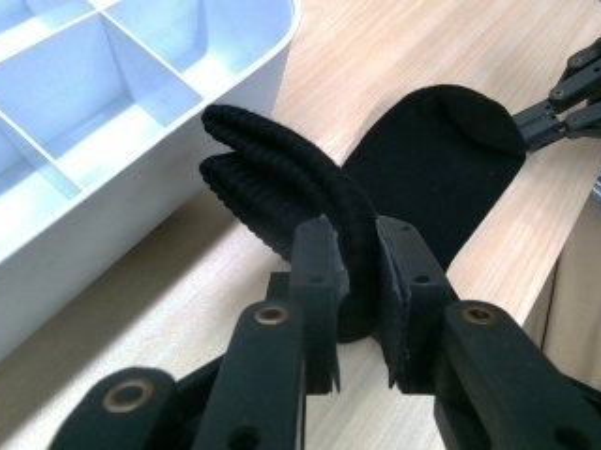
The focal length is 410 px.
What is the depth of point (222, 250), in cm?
20.9
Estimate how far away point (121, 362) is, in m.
0.179
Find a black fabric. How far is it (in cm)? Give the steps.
Position in the image: (434, 164)
Edge pixels: (380, 118), (493, 202)
Size in the image = sqrt((493 - 380)^2 + (202 - 118)^2) = 141 px
Real size: about 8.7 cm
Depth = focal length * real size / size in the image = 410 * 8.7 / 141 = 25.3 cm
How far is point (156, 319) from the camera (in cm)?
18.9
